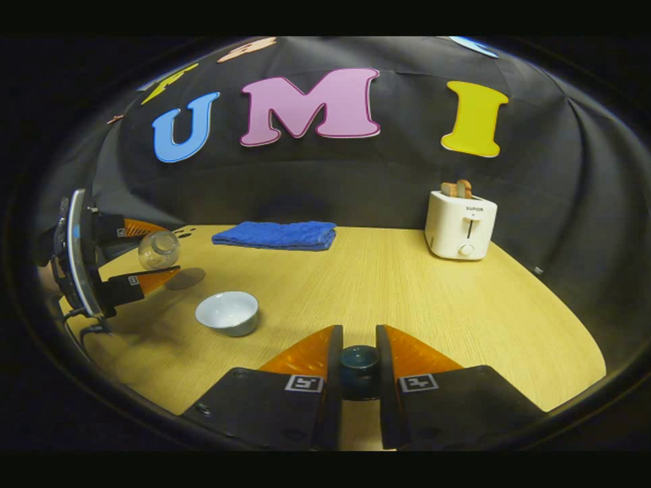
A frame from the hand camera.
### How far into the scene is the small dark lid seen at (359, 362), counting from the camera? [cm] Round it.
Somewhere near 9 cm.

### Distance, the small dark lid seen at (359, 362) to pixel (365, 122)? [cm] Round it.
I'd say 55 cm.

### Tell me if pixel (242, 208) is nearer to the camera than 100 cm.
yep

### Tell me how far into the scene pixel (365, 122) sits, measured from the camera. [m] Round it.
It's roughly 0.46 m from the lens.

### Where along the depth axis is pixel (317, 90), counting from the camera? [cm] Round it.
Around 42 cm.

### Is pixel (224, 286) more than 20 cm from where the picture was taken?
yep

